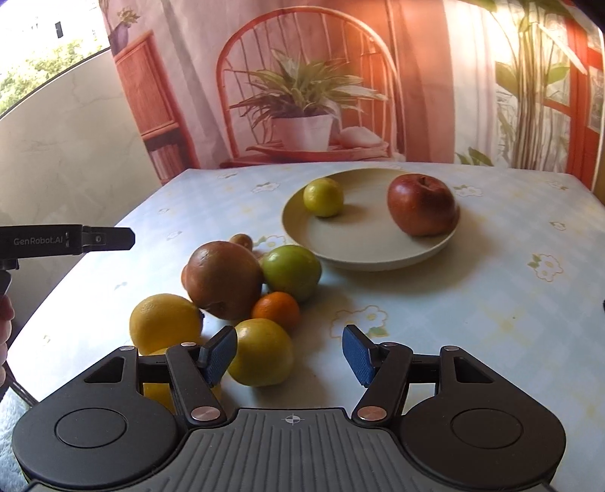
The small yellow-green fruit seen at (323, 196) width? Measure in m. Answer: I'd put it at 0.047 m.
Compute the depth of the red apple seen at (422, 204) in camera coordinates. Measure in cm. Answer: Approximately 22.7 cm.
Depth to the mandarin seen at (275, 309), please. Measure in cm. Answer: Estimated at 20.2 cm.
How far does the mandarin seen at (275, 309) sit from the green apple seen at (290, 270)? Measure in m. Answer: Approximately 0.033 m.
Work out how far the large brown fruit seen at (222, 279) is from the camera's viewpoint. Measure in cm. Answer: 20.7 cm, roughly.
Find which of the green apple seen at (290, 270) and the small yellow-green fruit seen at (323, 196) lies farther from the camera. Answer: The farther one is the small yellow-green fruit.
